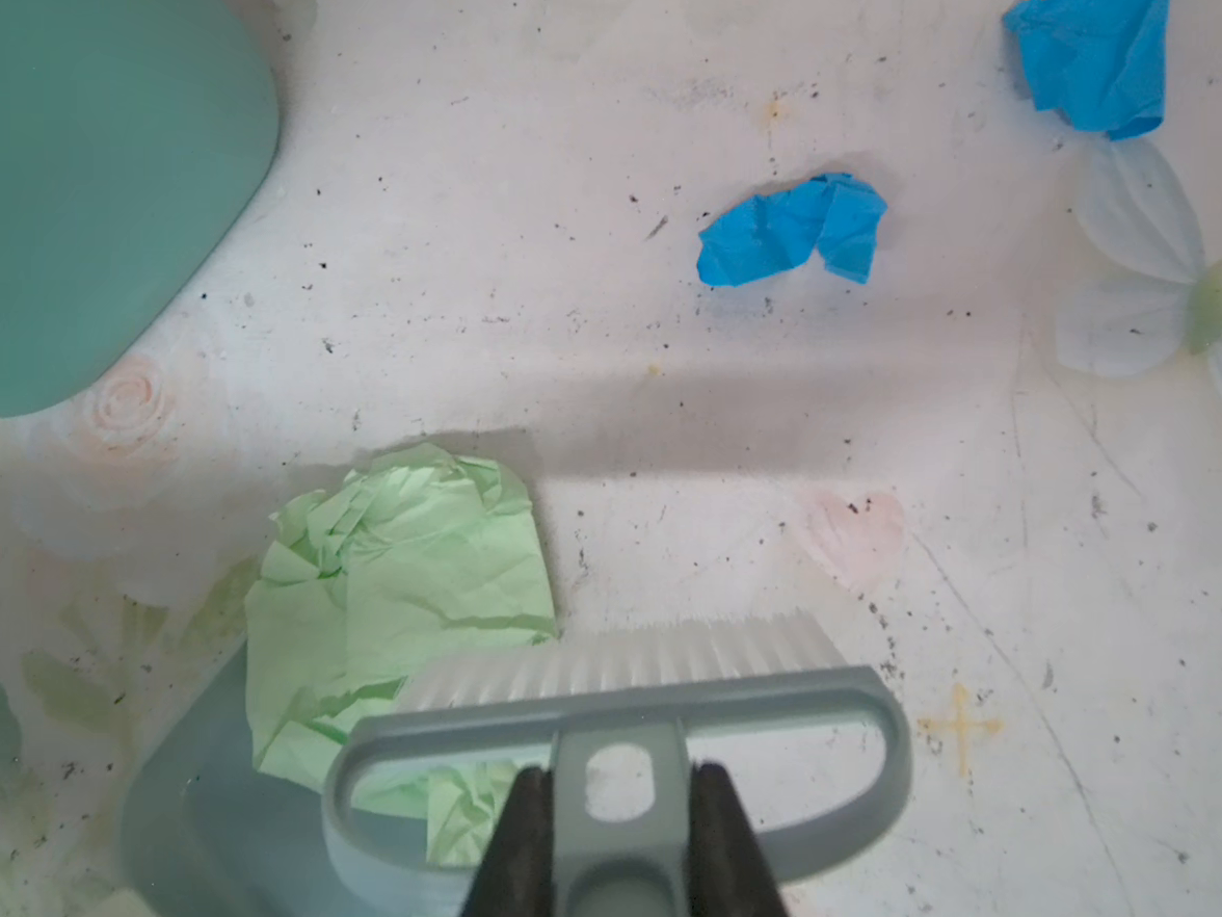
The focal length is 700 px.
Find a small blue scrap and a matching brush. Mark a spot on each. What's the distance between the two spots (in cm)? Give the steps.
Small blue scrap: at (795, 229), depth ≈ 24.6 cm
Matching brush: at (615, 692), depth ≈ 10.0 cm
Offset across the image ≈ 11.5 cm
Depth offset = 24.6 - 10.0 = 14.6 cm
Distance = sqrt(offset across the image^2 + depth offset^2) = sqrt(11.5^2 + 14.6^2) = 18.6 cm
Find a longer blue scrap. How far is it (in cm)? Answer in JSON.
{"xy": [1097, 17], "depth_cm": 24.4}
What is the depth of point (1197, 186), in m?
0.239
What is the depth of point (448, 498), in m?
0.257
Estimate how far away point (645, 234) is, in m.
0.261
